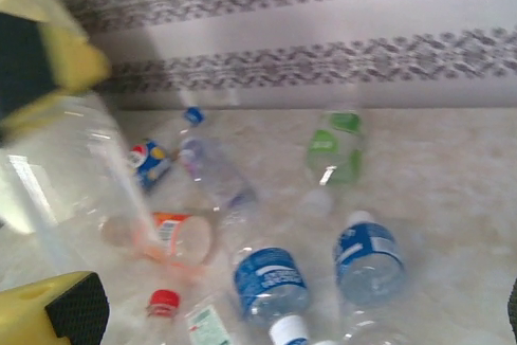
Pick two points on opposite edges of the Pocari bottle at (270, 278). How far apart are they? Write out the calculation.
Real size ≈ 6.1 cm
Edges: (236, 288), (299, 271)
Size in the image = √((299 − 236)² + (288 − 271)²) = 65 px
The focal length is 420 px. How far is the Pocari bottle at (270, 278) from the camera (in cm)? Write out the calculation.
Depth = focal length × real size / size in the image = 420 × 6.1 / 65 = 39.4 cm
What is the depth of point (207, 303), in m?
0.378
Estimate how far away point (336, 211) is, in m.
0.492
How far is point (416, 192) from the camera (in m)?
0.479
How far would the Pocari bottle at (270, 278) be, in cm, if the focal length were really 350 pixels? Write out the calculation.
Depth = focal length × real size / size in the image = 350 × 6.1 / 65 = 32.8 cm
